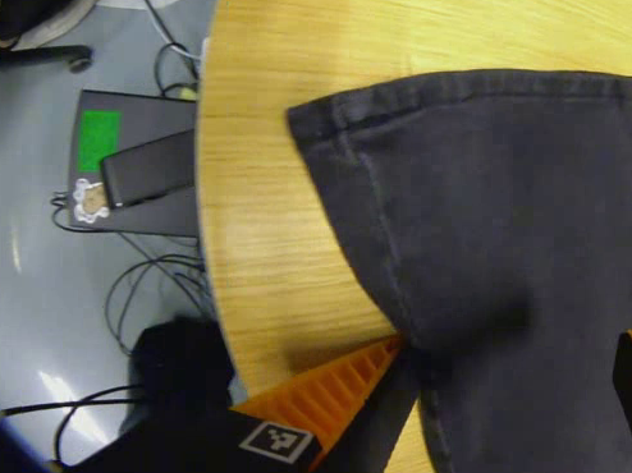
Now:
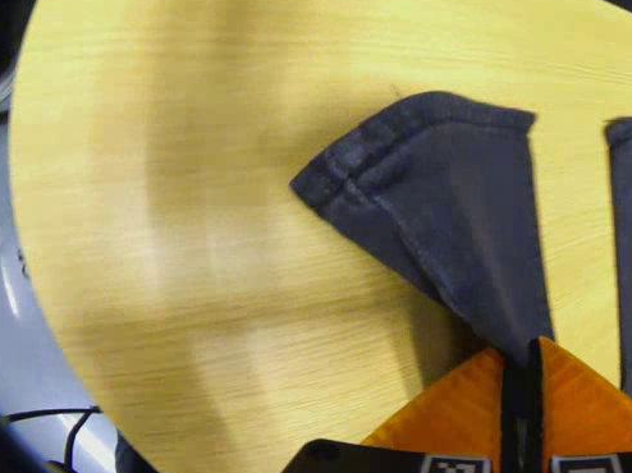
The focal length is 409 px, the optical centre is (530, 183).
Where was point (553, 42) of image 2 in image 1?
out of view
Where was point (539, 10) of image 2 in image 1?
out of view
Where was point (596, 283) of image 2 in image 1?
out of view
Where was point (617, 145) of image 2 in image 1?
out of view
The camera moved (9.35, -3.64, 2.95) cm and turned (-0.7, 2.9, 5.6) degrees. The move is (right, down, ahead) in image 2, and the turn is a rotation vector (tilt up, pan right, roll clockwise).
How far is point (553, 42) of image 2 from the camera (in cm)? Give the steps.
Same point in image 1: out of view, so can't triangulate
Estimated depth: about 31.7 cm
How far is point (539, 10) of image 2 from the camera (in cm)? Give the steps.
Same point in image 1: out of view, so can't triangulate
Estimated depth: about 30.6 cm
